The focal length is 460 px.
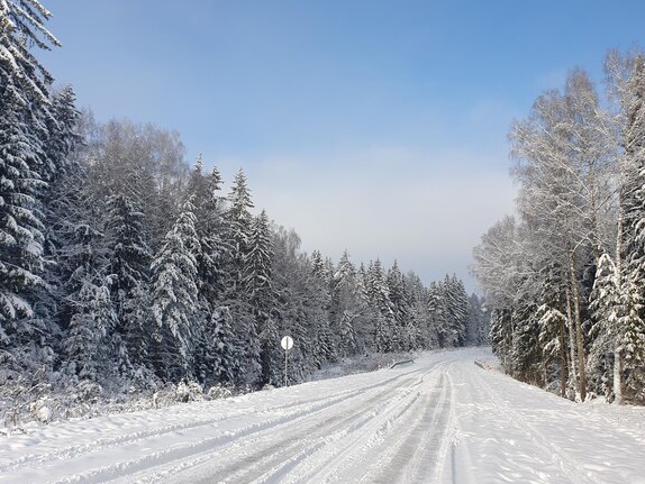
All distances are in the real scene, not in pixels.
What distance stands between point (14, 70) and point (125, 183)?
33.5 ft

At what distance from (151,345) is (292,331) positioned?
51.7 ft

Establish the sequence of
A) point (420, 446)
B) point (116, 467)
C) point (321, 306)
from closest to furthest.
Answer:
point (116, 467) < point (420, 446) < point (321, 306)

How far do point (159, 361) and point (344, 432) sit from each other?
20743 millimetres

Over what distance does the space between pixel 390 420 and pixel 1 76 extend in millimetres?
17121

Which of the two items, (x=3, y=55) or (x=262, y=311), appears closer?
(x=3, y=55)

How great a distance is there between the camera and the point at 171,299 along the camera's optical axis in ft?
78.9

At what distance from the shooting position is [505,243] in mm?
29636

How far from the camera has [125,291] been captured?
84.2 ft

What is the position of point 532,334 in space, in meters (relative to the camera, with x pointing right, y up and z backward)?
(14.26, -6.28, -31.30)

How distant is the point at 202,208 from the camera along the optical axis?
31.1m

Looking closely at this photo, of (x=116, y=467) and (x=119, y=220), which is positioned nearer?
(x=116, y=467)

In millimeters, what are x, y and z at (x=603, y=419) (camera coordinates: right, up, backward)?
(7525, -4753, -12321)

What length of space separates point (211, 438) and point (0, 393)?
6.51 meters

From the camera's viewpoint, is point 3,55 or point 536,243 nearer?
point 3,55

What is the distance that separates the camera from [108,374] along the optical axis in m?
22.1

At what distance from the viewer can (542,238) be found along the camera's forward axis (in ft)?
69.9

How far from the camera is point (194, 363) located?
28613 millimetres

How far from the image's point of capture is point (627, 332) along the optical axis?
14964 mm

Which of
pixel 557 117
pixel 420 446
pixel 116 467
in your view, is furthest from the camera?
pixel 557 117

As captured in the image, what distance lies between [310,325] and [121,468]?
43.0 meters

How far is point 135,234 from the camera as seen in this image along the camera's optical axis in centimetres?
2609

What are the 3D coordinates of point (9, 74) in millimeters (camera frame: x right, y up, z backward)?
(-10919, 5836, -15729)
